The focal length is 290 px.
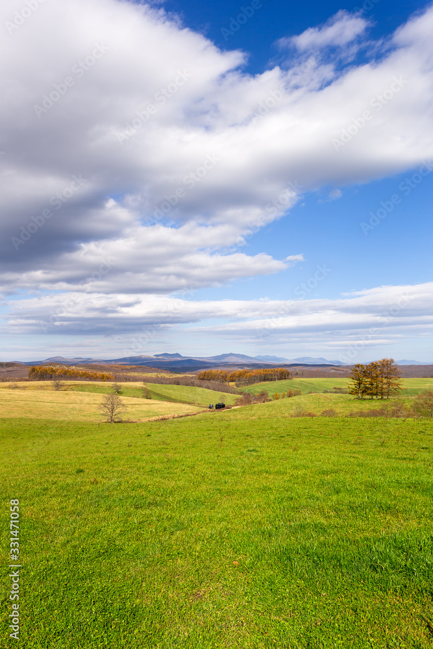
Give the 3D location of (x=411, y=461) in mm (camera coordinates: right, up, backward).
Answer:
(9589, -6729, -14359)

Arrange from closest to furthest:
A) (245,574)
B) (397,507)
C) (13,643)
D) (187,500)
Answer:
(13,643) → (245,574) → (397,507) → (187,500)

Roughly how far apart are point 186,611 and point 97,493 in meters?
6.79

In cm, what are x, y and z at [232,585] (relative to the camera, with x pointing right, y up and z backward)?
(35, -594, -664)

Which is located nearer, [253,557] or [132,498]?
[253,557]

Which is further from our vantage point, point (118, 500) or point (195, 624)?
point (118, 500)

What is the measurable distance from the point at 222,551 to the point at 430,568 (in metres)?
4.79

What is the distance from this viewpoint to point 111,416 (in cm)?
5716

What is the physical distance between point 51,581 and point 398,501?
10214 mm

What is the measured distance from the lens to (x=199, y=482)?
12.4 m

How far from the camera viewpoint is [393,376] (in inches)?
1956

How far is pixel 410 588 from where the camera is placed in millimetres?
6082

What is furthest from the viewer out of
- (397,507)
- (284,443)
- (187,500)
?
(284,443)

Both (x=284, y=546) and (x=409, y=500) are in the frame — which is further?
(x=409, y=500)

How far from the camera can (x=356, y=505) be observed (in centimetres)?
948

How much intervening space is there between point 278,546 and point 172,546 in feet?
9.55

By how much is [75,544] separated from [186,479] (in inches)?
213

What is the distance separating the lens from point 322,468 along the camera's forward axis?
43.5ft

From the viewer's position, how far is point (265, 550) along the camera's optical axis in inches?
303

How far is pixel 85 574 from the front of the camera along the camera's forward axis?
7.02 metres

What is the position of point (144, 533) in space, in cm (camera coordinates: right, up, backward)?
(-215, -624, -870)

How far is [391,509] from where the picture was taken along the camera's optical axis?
9.09 meters

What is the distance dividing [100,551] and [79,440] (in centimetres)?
2246
